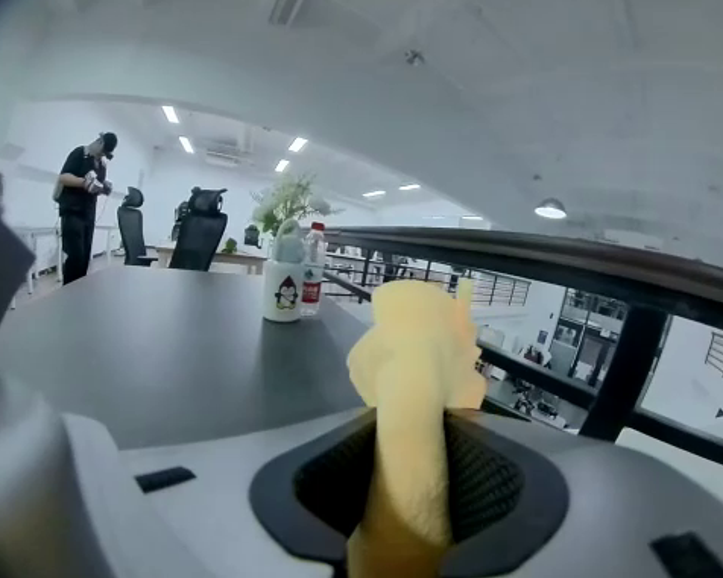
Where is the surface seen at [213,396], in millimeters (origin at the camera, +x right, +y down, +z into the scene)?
(-176, 121, 239)

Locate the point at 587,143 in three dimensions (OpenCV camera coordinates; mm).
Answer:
(3166, -2248, 1993)

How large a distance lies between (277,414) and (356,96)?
3389mm

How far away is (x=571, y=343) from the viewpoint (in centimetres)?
484.5

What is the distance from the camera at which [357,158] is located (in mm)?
2954

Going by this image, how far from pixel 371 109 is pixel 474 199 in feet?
7.660

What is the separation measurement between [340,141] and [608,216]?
18.440ft

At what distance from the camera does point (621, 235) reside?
9.535 feet

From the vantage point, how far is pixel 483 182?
3462 millimetres

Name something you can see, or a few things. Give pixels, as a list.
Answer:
- cloth [413, 367]
- person [82, 199]

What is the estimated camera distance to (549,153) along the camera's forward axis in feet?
8.613

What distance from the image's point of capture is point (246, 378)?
0.940 ft

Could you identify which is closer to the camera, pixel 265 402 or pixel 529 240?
pixel 265 402

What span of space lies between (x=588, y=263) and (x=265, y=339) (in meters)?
0.538

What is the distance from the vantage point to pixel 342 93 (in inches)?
94.48

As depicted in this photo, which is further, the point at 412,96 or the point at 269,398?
the point at 412,96

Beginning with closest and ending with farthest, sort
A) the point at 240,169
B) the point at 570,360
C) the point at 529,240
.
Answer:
the point at 529,240, the point at 570,360, the point at 240,169

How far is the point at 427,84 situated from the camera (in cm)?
240.3
